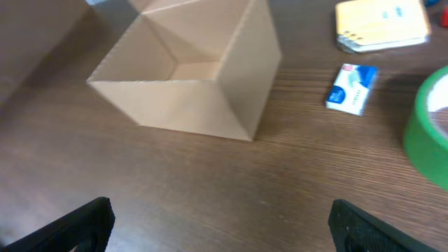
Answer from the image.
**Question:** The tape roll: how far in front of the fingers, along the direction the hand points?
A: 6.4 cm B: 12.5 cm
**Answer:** A

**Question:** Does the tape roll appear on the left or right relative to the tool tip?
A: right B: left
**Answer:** A

